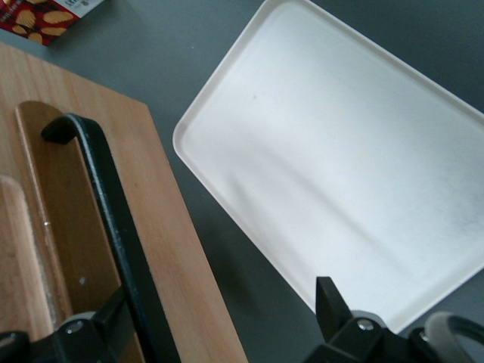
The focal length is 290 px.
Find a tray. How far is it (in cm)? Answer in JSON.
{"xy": [339, 166], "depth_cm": 34.2}
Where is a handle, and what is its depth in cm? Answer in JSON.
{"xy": [113, 218], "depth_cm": 12.6}
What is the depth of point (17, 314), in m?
0.126
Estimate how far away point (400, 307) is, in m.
0.311
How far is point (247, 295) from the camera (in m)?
0.390
